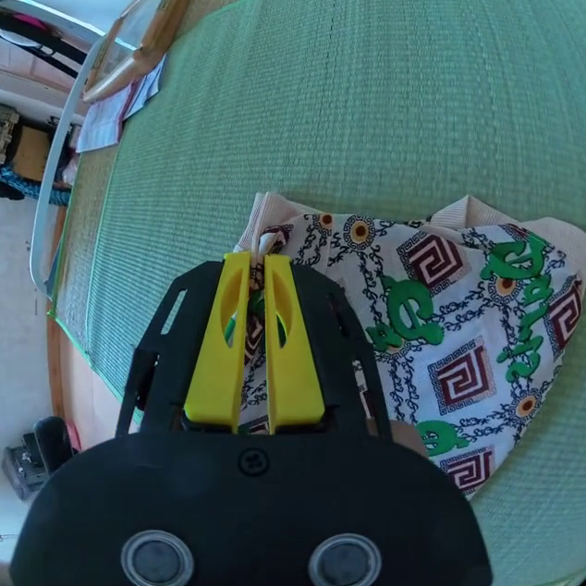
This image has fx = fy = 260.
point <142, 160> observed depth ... 0.464 metres
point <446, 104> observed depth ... 0.206 metres
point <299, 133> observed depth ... 0.289 metres
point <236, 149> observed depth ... 0.342 metres
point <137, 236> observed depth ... 0.464 metres
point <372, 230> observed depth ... 0.248 metres
